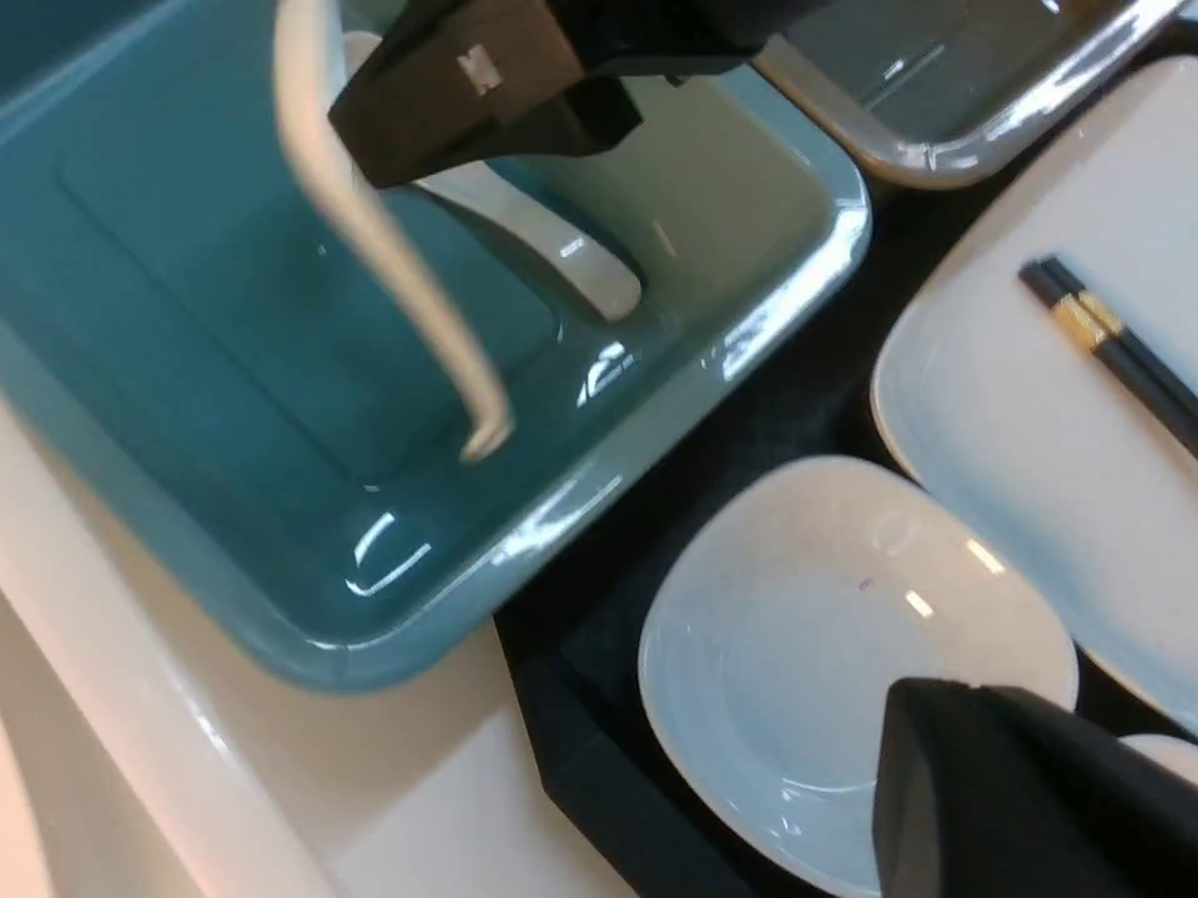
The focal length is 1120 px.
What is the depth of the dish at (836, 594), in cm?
36.4
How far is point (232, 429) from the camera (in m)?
0.381
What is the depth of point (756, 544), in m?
0.365
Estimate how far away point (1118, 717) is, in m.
0.371
